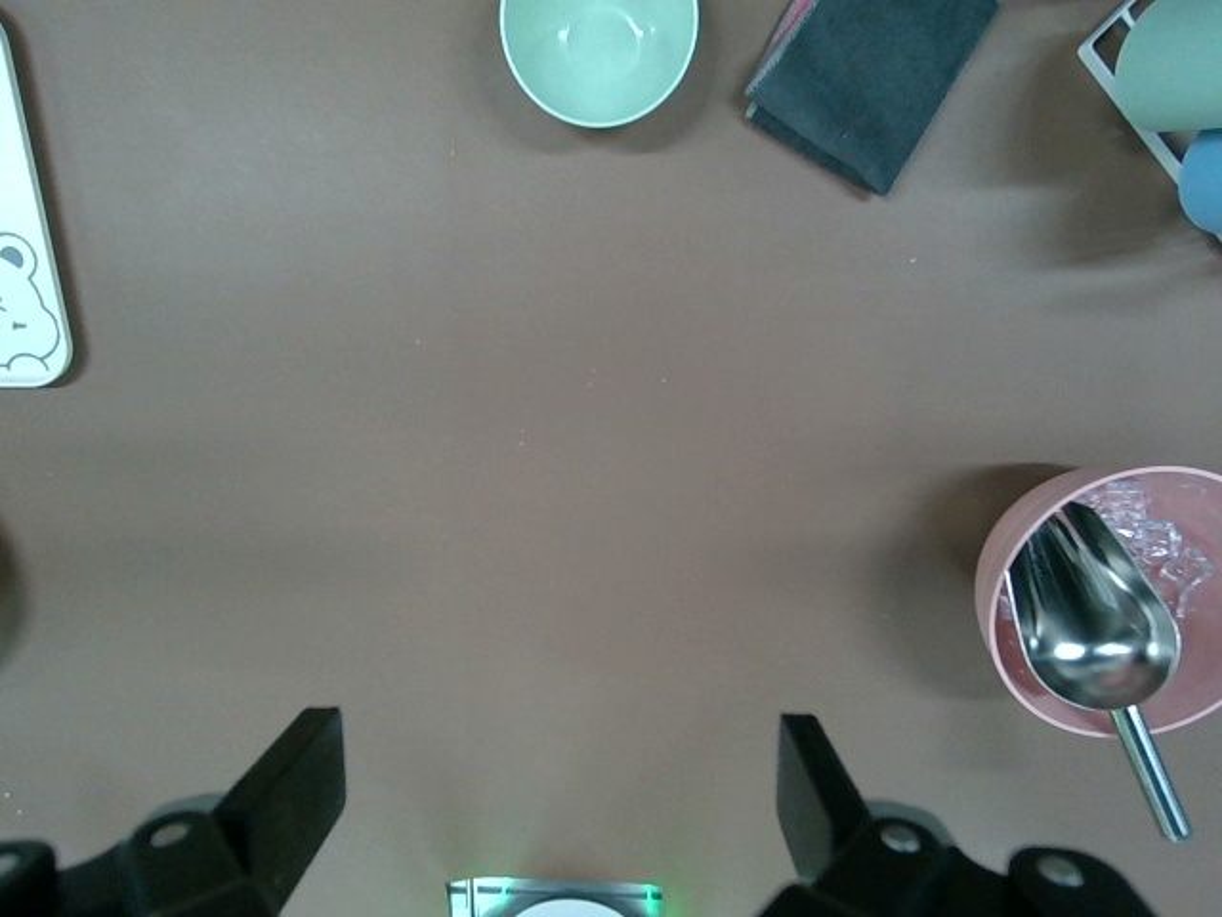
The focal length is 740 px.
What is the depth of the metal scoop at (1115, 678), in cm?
48.5
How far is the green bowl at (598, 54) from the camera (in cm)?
45.6
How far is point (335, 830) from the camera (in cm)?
65.9
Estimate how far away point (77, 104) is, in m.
0.513
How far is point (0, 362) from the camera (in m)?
0.557
